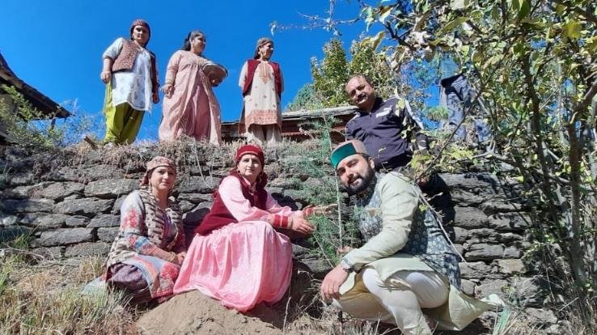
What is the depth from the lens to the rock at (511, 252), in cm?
441.4
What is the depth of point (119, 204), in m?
4.852
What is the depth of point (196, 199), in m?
4.871
